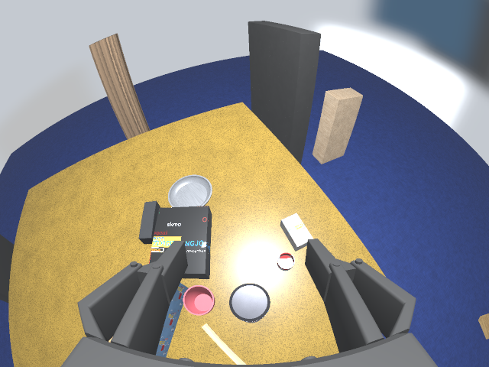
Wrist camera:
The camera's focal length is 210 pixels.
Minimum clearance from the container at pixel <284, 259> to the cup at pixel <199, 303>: 13.7 cm
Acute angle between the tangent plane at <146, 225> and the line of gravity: 90°
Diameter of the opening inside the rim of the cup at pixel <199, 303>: 5.1 cm
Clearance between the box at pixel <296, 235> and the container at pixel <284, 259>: 1.6 cm
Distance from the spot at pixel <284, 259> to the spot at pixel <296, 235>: 5.6 cm
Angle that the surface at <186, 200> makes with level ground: 0°
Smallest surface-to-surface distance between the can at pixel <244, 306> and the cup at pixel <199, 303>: 3.7 cm
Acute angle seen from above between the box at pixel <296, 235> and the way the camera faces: 20°
